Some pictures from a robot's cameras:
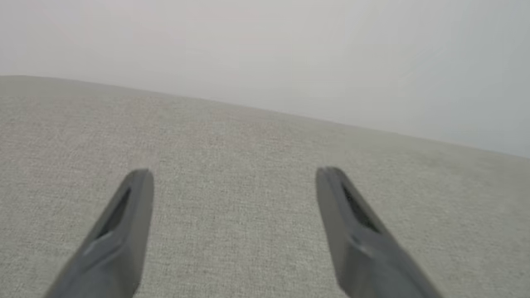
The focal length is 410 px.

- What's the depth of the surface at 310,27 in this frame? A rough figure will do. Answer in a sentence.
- Looking through the camera, the surface at 310,27 is about 65 centimeters away.
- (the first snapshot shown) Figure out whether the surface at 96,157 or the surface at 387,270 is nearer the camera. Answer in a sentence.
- The nearer to the camera, of the surface at 387,270 and the surface at 96,157, is the surface at 387,270.
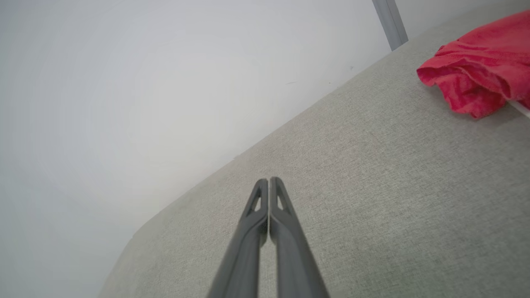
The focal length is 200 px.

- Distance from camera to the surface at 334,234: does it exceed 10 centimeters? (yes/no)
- Yes.
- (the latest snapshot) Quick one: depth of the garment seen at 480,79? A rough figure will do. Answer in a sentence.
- The range from the camera to the garment seen at 480,79 is 17 centimeters.
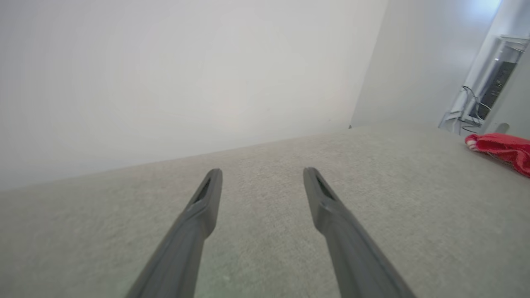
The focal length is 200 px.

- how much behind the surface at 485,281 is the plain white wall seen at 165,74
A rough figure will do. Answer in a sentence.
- Compared with the surface at 485,281, the plain white wall seen at 165,74 is farther from the lens by 22 centimeters.
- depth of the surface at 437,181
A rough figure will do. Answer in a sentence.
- The surface at 437,181 is at a depth of 25 centimeters.
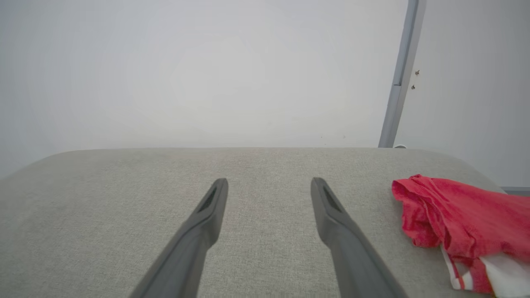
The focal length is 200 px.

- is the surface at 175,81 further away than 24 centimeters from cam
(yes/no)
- Yes.
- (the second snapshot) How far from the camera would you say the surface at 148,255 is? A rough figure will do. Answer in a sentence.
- The range from the camera to the surface at 148,255 is 43 centimeters.
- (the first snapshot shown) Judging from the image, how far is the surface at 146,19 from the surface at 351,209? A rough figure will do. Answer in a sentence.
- distance from the surface at 146,19 to the surface at 351,209 is roughly 61 centimeters
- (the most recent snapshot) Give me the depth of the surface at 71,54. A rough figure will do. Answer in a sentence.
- The scene depth at the surface at 71,54 is 56 centimeters.
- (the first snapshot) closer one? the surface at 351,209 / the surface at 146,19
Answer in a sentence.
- In the depth comparison of the surface at 351,209 and the surface at 146,19, the closer one is the surface at 351,209.
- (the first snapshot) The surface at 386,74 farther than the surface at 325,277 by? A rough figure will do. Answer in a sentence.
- Relative to the camera, the surface at 386,74 is deeper than the surface at 325,277 by 41 centimeters.
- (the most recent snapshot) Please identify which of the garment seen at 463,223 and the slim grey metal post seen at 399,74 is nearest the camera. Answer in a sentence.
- Depth-wise, of the garment seen at 463,223 and the slim grey metal post seen at 399,74, the nearer is the garment.
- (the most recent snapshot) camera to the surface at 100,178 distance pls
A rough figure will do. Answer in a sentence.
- Along the camera's viewing axis, the surface at 100,178 is 39 centimeters out.
